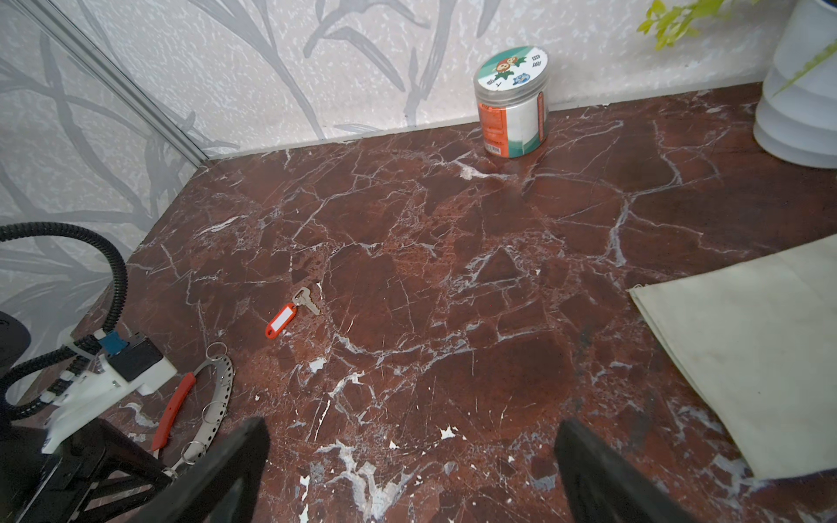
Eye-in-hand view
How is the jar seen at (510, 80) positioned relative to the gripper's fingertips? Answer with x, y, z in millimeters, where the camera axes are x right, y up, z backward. (113, 238, -227)
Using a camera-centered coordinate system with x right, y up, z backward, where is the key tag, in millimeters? (-154, -61, -375)
